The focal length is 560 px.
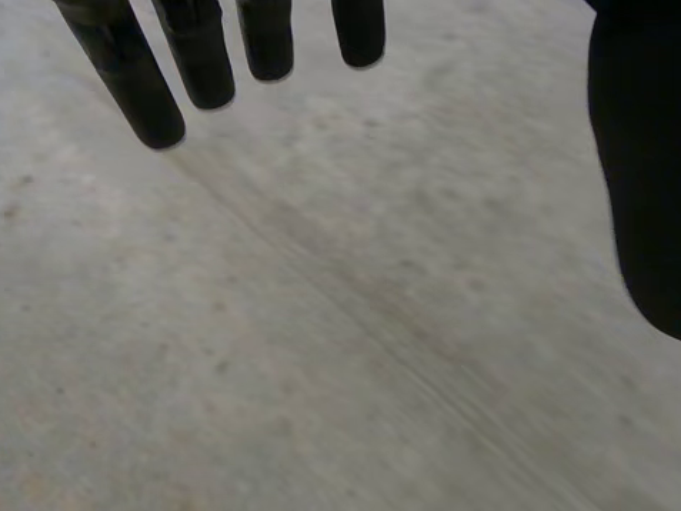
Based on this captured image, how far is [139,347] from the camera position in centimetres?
55.9

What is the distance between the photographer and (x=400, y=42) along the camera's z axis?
28.85 inches

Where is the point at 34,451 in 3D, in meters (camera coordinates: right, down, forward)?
(-0.275, 0.177, 0.517)

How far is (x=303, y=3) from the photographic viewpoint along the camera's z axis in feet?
2.455

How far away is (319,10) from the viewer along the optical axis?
74.5 cm

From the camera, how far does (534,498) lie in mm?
520

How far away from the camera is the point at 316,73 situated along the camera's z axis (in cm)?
70.4

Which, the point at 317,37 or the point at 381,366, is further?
the point at 317,37

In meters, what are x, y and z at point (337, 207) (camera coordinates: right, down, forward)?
(-0.003, -0.054, 0.632)

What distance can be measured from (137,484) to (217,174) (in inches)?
12.87

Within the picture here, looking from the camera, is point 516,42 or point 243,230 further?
point 516,42

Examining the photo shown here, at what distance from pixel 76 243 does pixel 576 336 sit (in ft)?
1.760

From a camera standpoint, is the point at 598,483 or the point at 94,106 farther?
the point at 94,106

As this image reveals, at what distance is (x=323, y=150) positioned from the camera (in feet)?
2.165

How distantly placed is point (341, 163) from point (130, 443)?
0.366m

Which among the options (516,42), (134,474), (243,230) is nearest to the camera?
(134,474)

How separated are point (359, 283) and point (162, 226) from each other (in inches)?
8.66

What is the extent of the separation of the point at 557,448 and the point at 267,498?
0.927 feet

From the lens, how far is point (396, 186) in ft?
2.123

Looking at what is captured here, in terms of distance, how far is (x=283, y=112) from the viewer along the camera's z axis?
678mm

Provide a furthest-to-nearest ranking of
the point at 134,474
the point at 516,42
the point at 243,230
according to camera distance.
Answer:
the point at 516,42
the point at 243,230
the point at 134,474

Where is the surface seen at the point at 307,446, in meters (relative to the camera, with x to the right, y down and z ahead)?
(-0.030, 0.180, 0.530)

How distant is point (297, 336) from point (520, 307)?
0.240m
